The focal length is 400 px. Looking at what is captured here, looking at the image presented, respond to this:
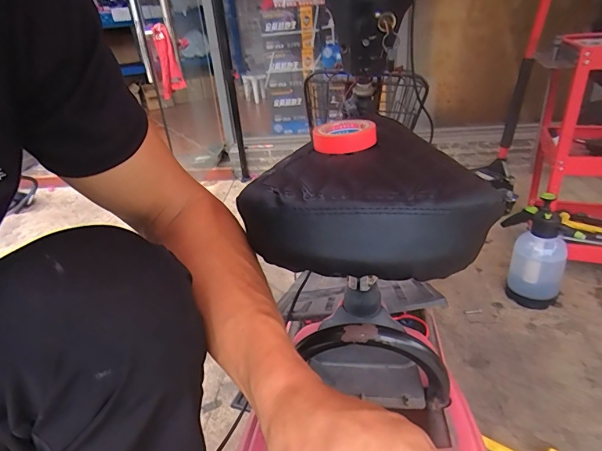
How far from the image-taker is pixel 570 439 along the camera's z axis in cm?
85.8

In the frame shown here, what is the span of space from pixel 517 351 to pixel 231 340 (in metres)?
1.06

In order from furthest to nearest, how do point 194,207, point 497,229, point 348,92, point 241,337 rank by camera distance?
point 497,229 > point 348,92 > point 194,207 > point 241,337

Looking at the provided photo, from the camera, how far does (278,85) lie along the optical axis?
198.5cm

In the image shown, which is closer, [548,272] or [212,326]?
[212,326]

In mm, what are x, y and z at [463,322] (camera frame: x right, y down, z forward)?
(483, 290, 1181)

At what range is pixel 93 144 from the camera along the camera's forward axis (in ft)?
0.88

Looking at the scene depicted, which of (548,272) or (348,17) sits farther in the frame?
(548,272)

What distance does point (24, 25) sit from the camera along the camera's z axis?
21.4 cm

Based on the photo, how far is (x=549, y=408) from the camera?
3.018 ft

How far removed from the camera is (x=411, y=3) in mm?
682

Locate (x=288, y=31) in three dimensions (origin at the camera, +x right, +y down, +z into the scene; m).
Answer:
(-0.057, -0.894, 1.825)

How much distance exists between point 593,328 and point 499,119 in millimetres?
1141

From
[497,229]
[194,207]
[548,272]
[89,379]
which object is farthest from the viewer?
[497,229]

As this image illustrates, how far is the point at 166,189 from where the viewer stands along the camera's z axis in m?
0.32

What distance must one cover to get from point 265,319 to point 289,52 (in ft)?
6.07

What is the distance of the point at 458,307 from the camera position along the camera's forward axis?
1.24 meters

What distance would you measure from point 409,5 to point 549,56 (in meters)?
0.96

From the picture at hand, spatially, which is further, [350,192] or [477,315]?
[477,315]

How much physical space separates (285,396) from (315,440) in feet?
0.10

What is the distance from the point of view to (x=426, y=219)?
265mm

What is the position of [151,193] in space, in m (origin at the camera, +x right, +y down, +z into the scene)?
(-0.115, -0.024, 0.307)

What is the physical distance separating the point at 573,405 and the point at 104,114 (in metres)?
1.12
